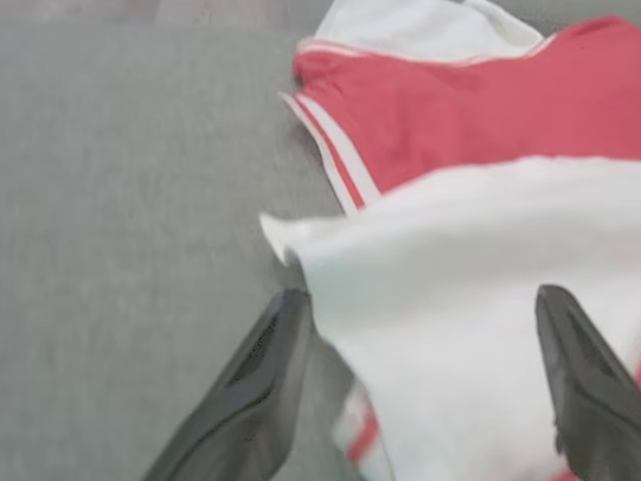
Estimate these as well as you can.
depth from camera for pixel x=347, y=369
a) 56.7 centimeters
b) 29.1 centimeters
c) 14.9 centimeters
c) 14.9 centimeters
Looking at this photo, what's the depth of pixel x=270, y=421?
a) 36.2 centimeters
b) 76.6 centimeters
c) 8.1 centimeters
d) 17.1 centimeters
c) 8.1 centimeters
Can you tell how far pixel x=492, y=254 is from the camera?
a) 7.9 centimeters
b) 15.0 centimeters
b) 15.0 centimeters
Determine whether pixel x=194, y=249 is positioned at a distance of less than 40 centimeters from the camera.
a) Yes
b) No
a) Yes
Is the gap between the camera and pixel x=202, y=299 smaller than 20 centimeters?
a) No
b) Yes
b) Yes
